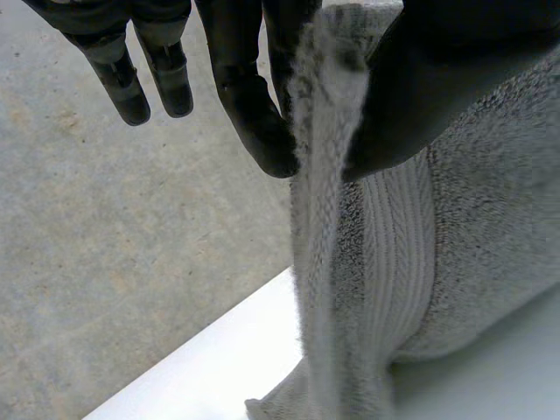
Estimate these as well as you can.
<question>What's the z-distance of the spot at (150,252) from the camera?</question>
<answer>58.3 cm</answer>
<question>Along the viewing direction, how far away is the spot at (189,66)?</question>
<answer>62.5 cm</answer>
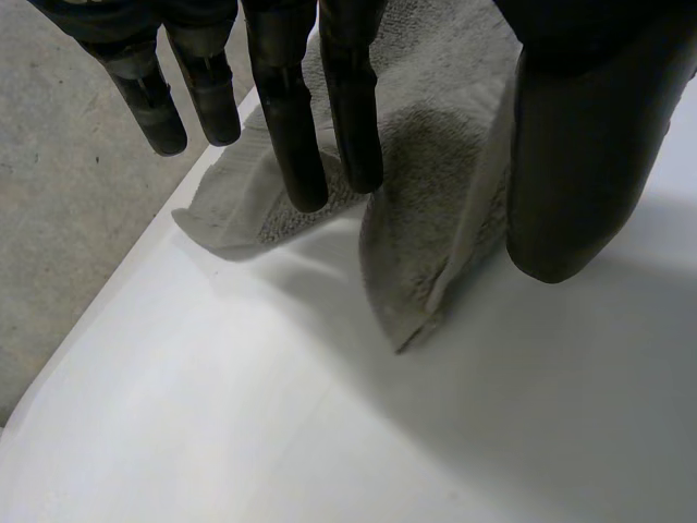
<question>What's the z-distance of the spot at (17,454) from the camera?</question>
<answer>40.6 cm</answer>
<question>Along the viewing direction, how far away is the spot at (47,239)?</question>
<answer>55.1 cm</answer>
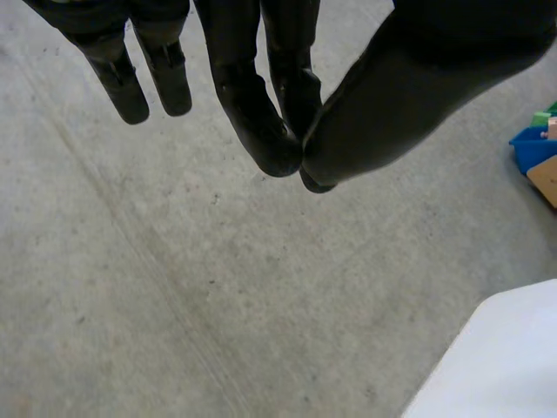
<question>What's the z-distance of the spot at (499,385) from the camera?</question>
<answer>57.5 cm</answer>
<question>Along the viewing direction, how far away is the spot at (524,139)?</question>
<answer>119.1 cm</answer>
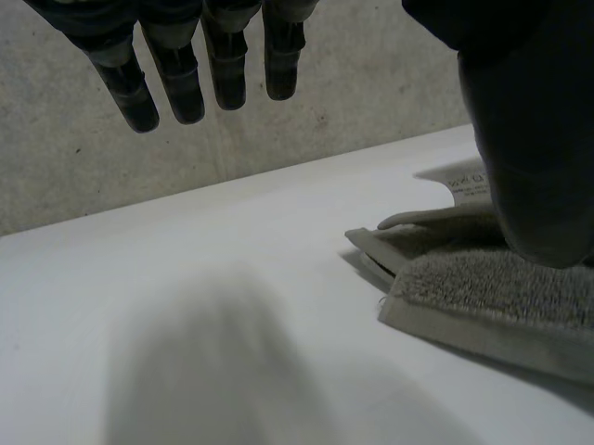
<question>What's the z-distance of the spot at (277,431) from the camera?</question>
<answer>16.9 cm</answer>
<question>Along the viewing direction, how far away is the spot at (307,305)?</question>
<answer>26.1 cm</answer>
